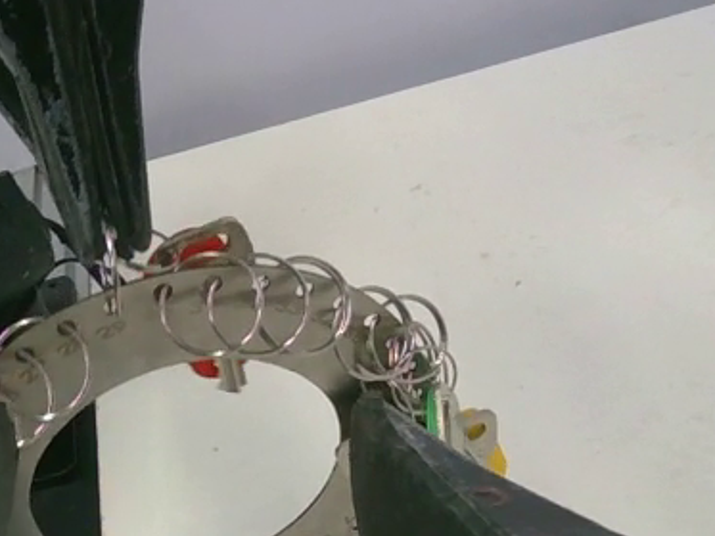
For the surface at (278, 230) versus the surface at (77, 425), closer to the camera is the surface at (77, 425).
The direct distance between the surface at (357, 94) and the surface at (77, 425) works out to 47.7 cm.
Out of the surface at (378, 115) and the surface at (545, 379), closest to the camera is the surface at (545, 379).
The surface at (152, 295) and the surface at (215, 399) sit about 33.1 cm from each other.
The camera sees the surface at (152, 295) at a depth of 16.2 cm.
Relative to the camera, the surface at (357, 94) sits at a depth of 83.4 cm.
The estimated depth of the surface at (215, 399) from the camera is 48.2 cm.
